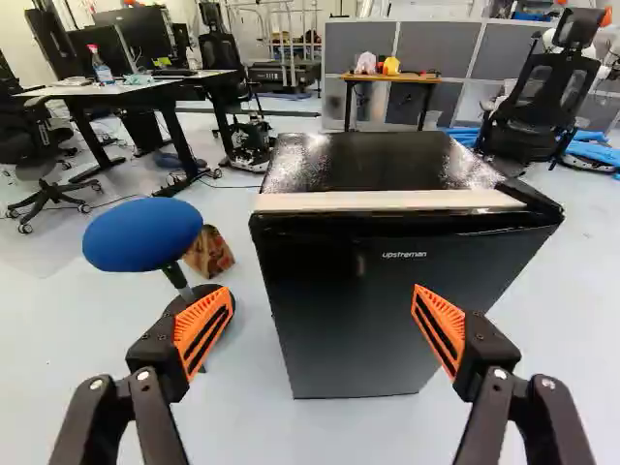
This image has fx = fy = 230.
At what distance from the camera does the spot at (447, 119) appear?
Around 112.6 inches.
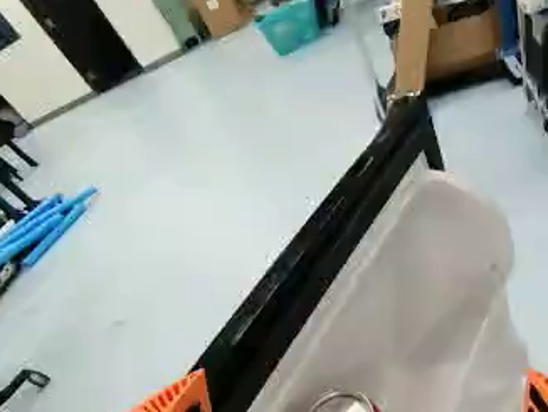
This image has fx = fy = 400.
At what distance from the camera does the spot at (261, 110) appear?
Around 130.3 inches.
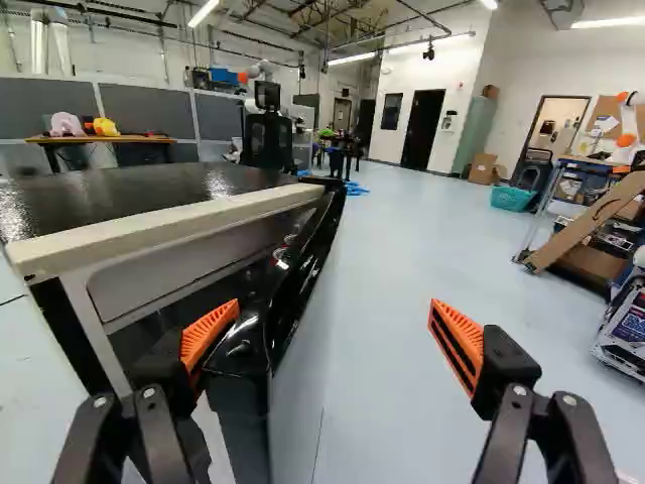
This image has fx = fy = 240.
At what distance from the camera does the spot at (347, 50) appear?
Around 300.7 inches.
